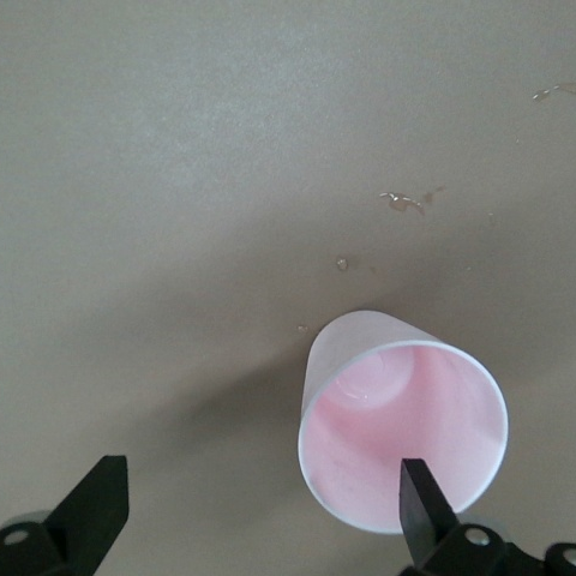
the cup seen at (402,418) left-right relation to gripper = right
the cup seen at (402,418) camera distance (cm) = 23.0
